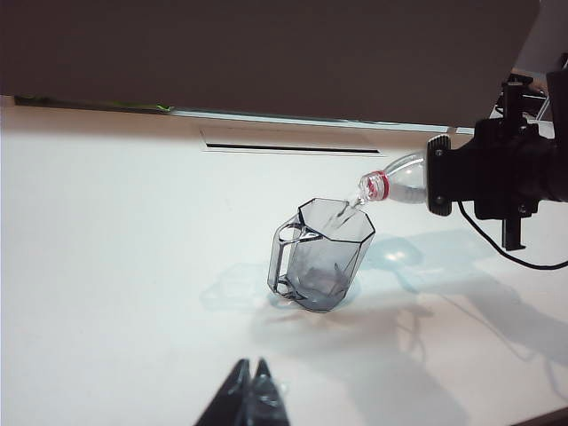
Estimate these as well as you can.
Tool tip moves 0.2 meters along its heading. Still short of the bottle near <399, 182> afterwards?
Yep
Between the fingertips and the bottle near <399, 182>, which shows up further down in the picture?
The fingertips
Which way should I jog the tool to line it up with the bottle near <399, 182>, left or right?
right
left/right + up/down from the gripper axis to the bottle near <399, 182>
0.124 meters to the right, then 0.103 meters down
